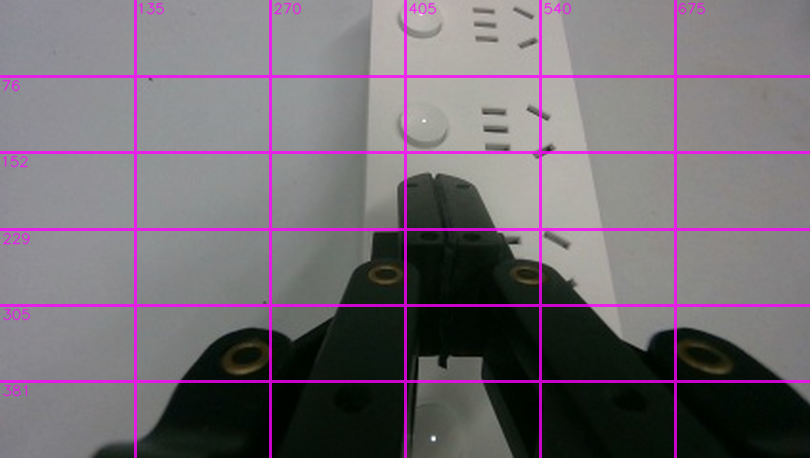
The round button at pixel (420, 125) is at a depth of 12 centimeters.
